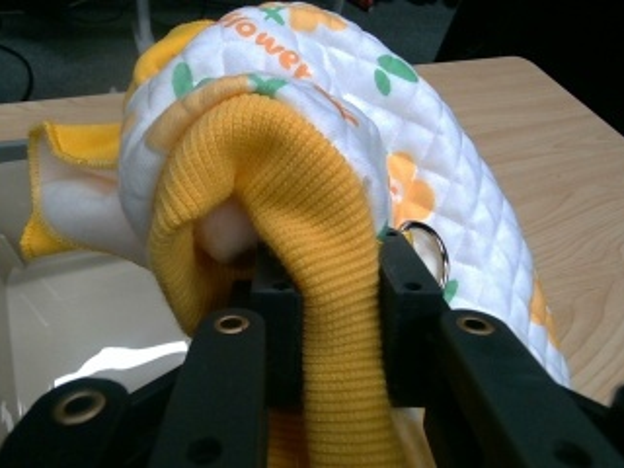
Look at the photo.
Which is more close to camera, pixel (x=474, y=297) or pixel (x=39, y=338)?
Pixel (x=474, y=297)
Figure out whether pixel (x=416, y=43) or pixel (x=32, y=24) is nearer the camera.
Pixel (x=32, y=24)
Can you tell how far pixel (x=18, y=303) is from the camera? Roughly is fine.
24 cm
Please compute the straight-line distance between pixel (x=513, y=43) and pixel (x=203, y=363). Roughly is fine.
124 cm
Please determine how far apart pixel (x=474, y=297) and pixel (x=416, y=43) are. Roughly is fine.
199 cm
